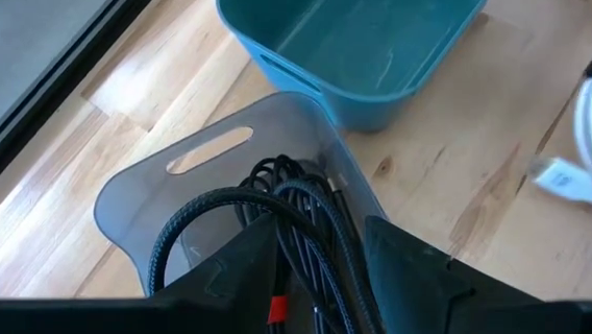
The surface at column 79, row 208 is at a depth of 27.5 cm.
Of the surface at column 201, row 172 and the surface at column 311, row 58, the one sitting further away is the surface at column 311, row 58.
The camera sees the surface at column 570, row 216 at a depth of 22.2 cm.
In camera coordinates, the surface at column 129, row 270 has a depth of 25.2 cm.
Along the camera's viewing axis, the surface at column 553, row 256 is 21.6 cm out.
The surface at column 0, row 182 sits 29.4 cm from the camera.
